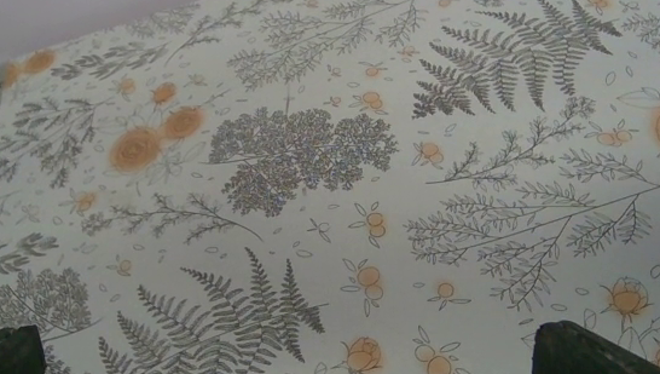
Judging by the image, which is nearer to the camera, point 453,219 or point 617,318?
point 617,318

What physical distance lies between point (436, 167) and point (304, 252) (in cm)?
10.0

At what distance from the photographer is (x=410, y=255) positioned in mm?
313

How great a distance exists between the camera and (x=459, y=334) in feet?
0.943

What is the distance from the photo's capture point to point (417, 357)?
0.284m

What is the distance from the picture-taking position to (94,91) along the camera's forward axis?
417 millimetres

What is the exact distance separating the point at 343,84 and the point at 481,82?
0.314 ft

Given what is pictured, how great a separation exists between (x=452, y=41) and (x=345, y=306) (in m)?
0.214

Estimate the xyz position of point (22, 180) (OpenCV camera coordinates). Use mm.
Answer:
(-235, -4, 377)

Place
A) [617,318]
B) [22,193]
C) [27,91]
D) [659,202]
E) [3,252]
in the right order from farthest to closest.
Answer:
[27,91] → [22,193] → [3,252] → [659,202] → [617,318]

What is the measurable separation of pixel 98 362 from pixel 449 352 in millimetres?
199

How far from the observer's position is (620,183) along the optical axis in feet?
1.053

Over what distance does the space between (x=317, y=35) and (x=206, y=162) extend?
0.457ft

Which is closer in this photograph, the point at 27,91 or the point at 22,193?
the point at 22,193

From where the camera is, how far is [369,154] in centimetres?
35.2

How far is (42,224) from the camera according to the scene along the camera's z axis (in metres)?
0.354

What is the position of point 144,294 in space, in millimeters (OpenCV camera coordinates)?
(-116, 67, 319)

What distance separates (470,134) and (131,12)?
1.069ft

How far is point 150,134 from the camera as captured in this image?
38.4 centimetres

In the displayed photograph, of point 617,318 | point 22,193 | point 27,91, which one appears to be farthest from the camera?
point 27,91

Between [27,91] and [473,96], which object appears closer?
[473,96]

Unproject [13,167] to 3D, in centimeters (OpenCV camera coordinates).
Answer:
(-24.8, -1.5, 38.5)

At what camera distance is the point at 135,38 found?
44.3 centimetres
